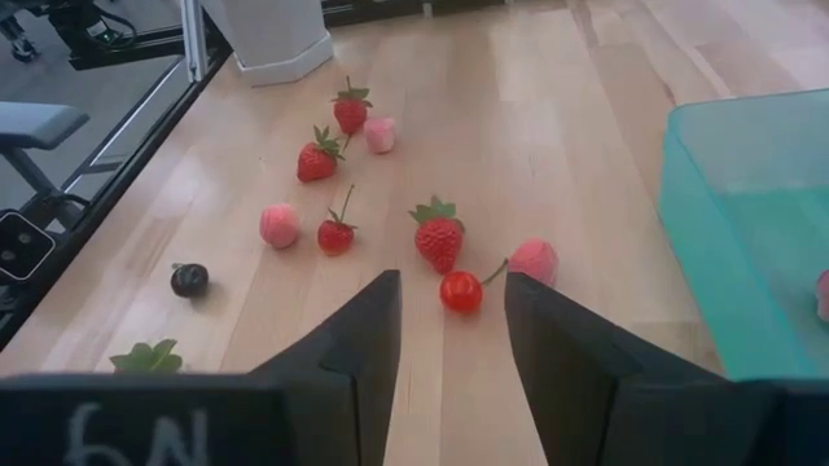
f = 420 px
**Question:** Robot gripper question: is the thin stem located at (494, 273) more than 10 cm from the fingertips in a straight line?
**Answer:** yes

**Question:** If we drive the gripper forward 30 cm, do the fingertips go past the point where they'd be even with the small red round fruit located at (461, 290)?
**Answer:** yes

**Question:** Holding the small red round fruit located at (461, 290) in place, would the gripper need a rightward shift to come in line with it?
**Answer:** yes

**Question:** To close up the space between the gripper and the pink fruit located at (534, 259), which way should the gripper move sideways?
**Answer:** right

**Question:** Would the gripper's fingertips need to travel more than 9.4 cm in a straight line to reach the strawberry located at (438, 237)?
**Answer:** yes

